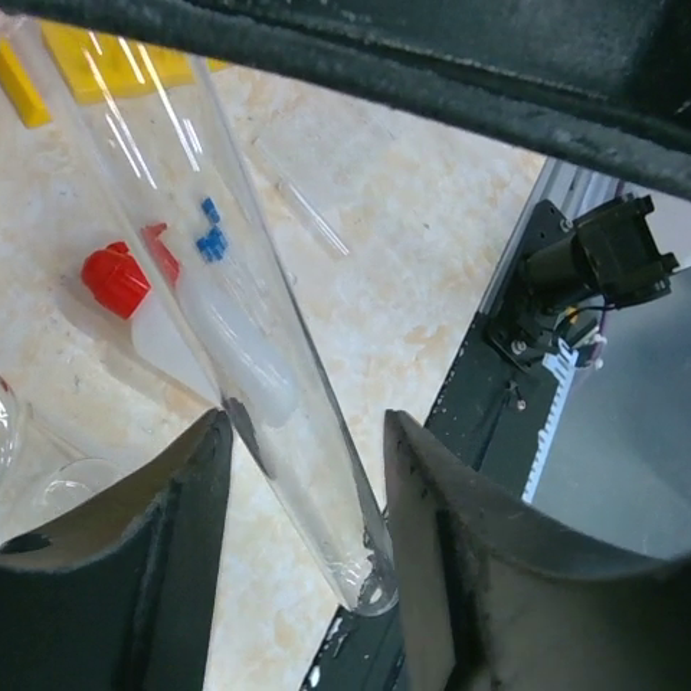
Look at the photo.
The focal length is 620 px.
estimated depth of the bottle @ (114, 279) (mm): 353
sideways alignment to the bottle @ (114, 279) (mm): 109 left
